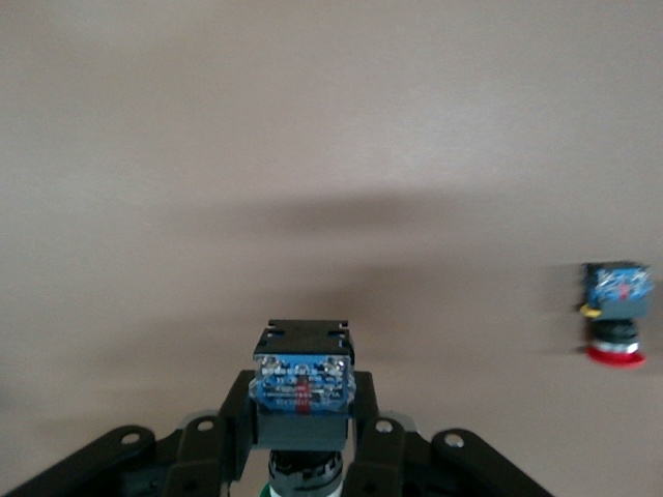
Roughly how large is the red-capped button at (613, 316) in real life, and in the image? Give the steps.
Real size ≈ 8.0 cm
Endpoints: (608, 363), (619, 261)
Size in pixels = √((619 − 608)² + (363 − 261)²) = 103 px
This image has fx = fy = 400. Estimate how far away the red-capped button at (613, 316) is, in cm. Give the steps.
Depth = focal length × real size ÷ size in pixels = 400 × 8.0 ÷ 103 = 31.1 cm
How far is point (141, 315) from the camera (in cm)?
38.2
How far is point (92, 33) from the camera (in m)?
0.34
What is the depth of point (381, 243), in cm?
33.8
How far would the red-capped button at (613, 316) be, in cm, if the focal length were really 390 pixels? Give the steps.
Depth = focal length × real size ÷ size in pixels = 390 × 8.0 ÷ 103 = 30.3 cm
